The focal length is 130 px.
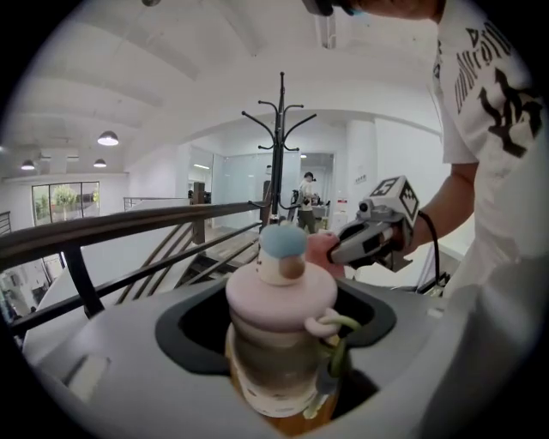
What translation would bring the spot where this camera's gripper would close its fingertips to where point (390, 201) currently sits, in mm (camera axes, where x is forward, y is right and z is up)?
(58, 173, 79)

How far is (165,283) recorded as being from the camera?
58.71 inches

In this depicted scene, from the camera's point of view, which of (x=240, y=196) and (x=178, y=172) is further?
(x=240, y=196)

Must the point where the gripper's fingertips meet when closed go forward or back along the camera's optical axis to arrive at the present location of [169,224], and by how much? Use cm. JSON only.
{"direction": "forward", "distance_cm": 33.6}

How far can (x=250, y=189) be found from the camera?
3.76 m

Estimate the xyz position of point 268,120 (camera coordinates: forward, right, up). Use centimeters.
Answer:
(155.2, -12.8, 135.7)

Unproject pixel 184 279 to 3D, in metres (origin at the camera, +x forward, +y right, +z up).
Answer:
(1.752, -1.542, -1.032)

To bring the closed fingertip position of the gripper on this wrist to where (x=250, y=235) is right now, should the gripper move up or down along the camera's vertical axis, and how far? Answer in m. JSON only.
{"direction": "down", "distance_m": 0.441}

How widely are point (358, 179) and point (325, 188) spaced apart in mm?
2980

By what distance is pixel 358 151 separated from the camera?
1827 mm

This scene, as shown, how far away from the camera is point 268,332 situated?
0.199ft

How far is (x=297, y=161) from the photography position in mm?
3293

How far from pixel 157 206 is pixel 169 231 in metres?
0.43

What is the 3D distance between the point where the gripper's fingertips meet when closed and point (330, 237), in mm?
95

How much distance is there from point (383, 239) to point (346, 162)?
11.031 feet

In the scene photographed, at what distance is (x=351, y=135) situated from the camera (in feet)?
7.38

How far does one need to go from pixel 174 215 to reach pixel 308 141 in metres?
3.52

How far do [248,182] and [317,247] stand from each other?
3.86 metres

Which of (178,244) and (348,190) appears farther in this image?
(348,190)

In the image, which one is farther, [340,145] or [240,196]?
[240,196]

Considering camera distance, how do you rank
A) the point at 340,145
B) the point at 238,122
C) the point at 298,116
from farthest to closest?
the point at 340,145 → the point at 238,122 → the point at 298,116

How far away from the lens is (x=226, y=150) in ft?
12.24

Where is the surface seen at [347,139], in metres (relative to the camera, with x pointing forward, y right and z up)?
(2.595, 1.684, 1.879)

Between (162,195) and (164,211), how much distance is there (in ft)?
10.90

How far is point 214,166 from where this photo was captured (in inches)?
143.03

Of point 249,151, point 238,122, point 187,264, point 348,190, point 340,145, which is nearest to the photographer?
point 238,122

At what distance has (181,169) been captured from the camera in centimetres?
255.3
